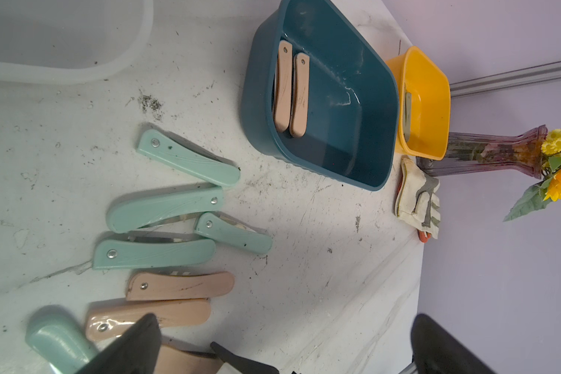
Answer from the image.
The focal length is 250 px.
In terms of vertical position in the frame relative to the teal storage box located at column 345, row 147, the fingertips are further down.
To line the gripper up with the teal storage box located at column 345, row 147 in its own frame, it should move 9 cm to the right and 4 cm down.
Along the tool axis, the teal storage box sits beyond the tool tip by 32 cm.
